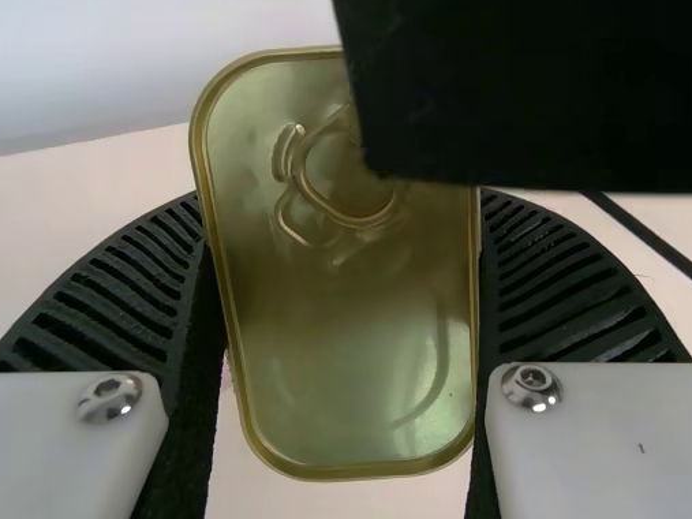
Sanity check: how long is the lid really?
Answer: About 3.4 in, I think.
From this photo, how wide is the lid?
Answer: Something like 2.0 in.
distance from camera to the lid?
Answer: Approximately 4.1 in.
